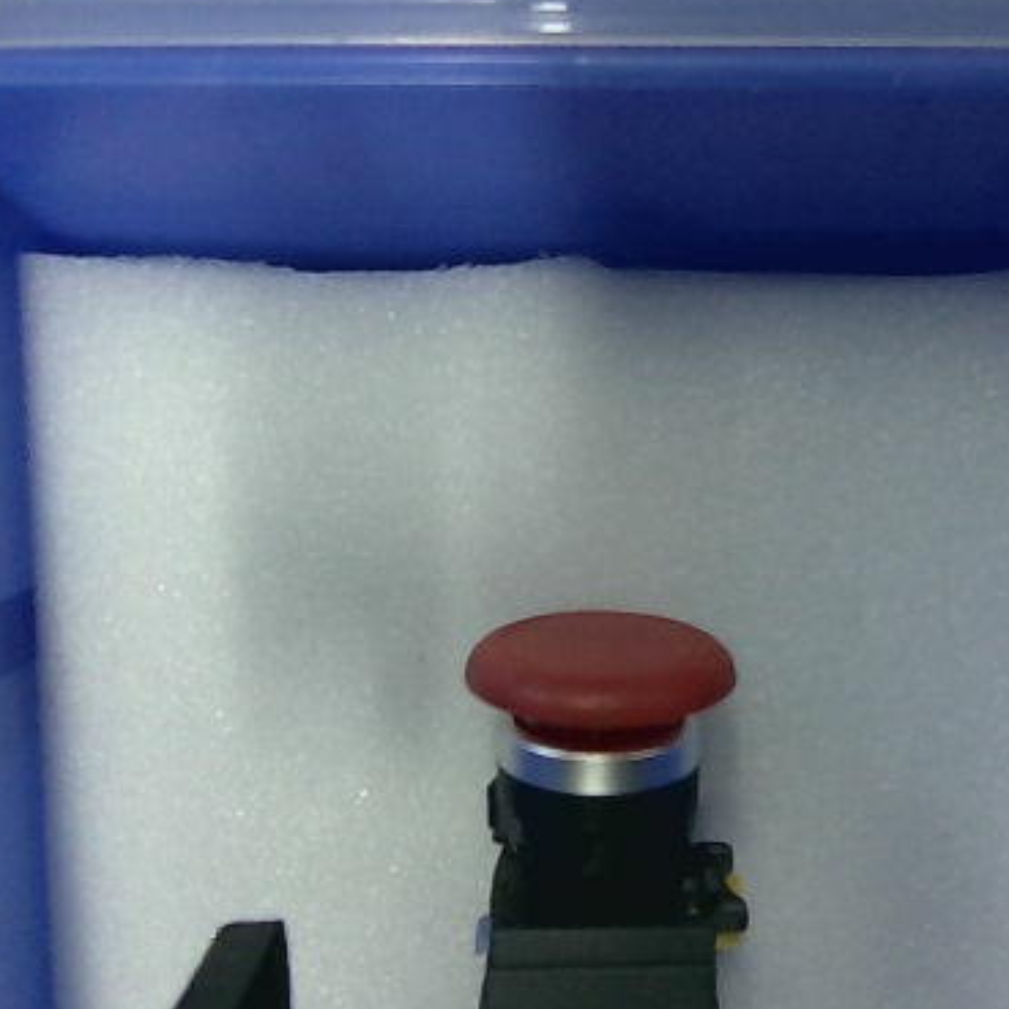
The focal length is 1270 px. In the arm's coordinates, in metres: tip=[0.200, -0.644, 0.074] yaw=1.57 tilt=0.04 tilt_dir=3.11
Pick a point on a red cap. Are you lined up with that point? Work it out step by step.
Red cap: pixel (592, 679)
Where the gripper would land: (678, 887)
Error right in the picture ≈ -0.011 m
Error up in the picture ≈ 0.031 m
Picture right, in the arm's axes = (cos(yaw), sin(yaw)) = (cos(1.57), sin(1.57)) = (0.001, 1.000)
Picture up, in the arm's axes = (-sin(yaw), cos(yaw)) = (-1.000, 0.001)
Move = error right * picture right + error up * picture up = -0.011 * (0.001, 1.000) + 0.031 * (-1.000, 0.001) = (-0.031, -0.011) m
Goal = tip + move = (0.200, -0.644) + (-0.031, -0.011) = (0.169, -0.655) m
Length of the move = sqrt((-0.031)^2 + (-0.011)^2) = 0.033 m
Lined up (within 0.02 m)? 0.033 >= 0.02, so no
